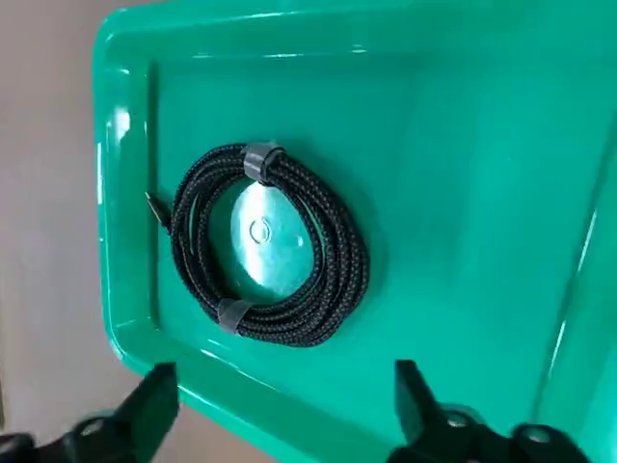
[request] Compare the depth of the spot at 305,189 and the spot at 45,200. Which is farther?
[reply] spot at 45,200
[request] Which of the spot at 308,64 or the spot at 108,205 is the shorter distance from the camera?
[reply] spot at 308,64
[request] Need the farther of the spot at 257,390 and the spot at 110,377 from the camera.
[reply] spot at 110,377
